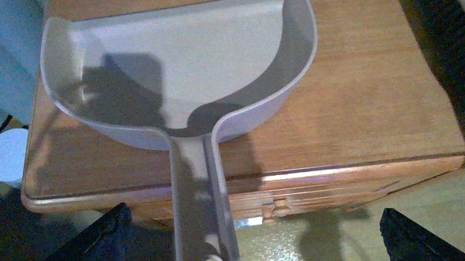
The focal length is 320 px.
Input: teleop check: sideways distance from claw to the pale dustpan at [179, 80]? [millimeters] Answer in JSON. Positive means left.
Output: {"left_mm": 53}
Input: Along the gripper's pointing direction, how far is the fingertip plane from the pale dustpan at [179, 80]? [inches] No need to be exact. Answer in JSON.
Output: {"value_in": 8}
